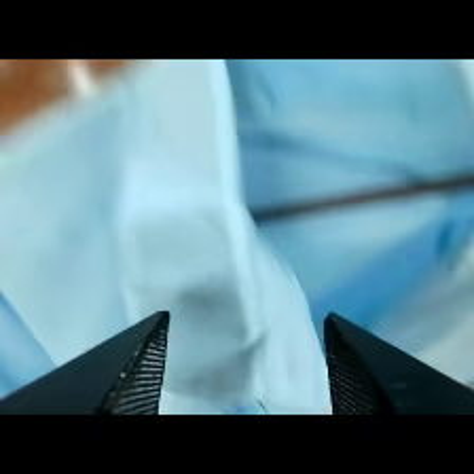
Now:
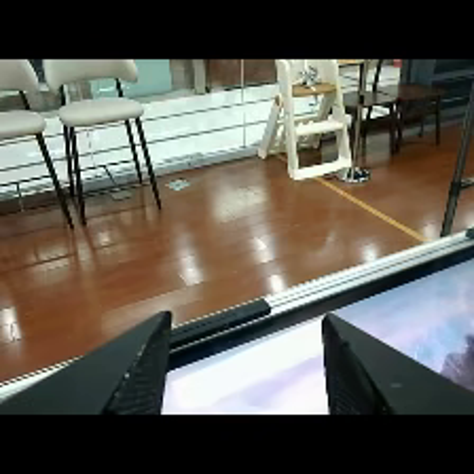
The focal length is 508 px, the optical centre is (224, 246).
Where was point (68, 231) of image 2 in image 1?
out of view
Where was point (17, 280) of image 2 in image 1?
out of view
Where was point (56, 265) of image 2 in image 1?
out of view
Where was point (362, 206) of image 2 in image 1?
out of view
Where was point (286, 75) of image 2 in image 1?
out of view
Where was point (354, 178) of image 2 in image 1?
out of view
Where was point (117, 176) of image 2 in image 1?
out of view
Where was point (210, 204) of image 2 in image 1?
out of view
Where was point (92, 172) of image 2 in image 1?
out of view
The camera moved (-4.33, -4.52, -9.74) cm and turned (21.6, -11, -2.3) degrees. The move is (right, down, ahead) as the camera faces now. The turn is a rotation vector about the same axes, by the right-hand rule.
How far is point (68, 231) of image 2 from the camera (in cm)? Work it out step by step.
In image 1: out of view, so can't triangulate
Depth by eye ≈ 257.5 cm
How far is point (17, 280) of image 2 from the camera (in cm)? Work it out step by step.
In image 1: out of view, so can't triangulate
Depth by eye ≈ 220.2 cm
